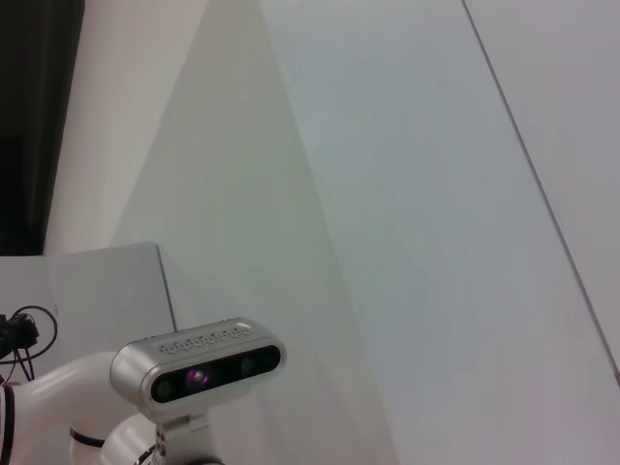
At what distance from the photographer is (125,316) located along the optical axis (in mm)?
1789

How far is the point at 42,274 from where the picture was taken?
5.975ft

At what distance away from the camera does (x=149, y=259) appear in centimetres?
181.5

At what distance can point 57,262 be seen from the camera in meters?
1.809

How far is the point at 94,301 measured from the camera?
5.878ft

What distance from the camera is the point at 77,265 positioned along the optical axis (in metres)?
1.809

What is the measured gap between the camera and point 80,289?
70.74 inches

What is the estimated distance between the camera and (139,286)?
71.00 inches

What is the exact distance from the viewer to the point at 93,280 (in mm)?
1802
